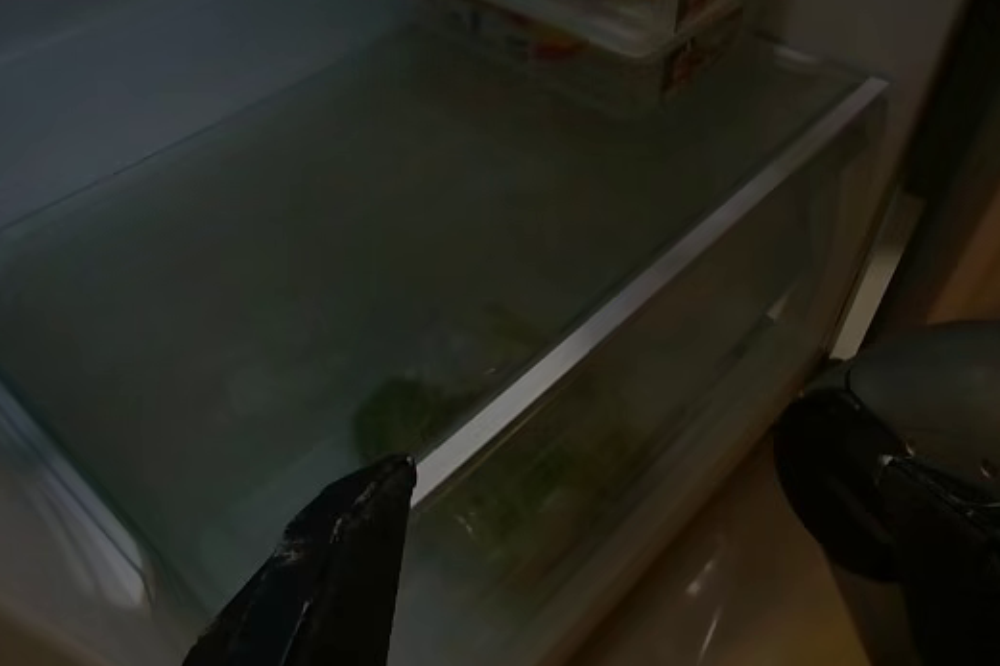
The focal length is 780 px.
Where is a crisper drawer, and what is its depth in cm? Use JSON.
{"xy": [177, 304], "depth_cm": 39.2}
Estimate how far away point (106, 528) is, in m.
0.319
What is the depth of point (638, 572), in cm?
62.0
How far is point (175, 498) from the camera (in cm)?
33.4
